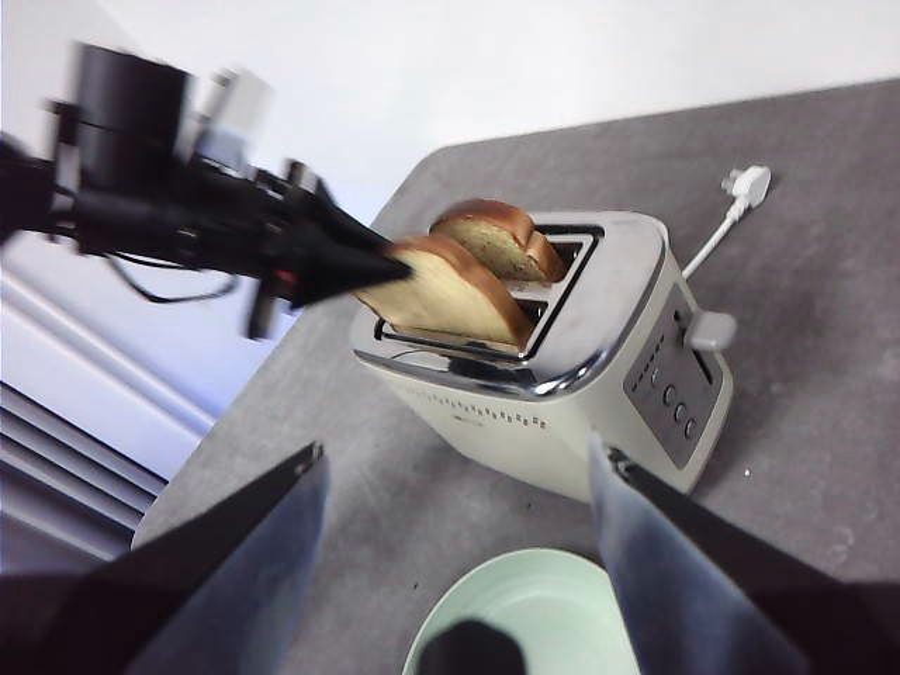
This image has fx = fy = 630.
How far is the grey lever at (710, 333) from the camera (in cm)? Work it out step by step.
Physical size ~ 2.5 cm
Opposite edges: (710, 312), (710, 350)
Size in pixels = 350 - 312 = 38 px
Distance from the camera = focal length * physical size / size in pixels = 630 * 2.5 / 38 = 41.4 cm
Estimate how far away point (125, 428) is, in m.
1.461
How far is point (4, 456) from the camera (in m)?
1.299
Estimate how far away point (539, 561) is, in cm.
49.1
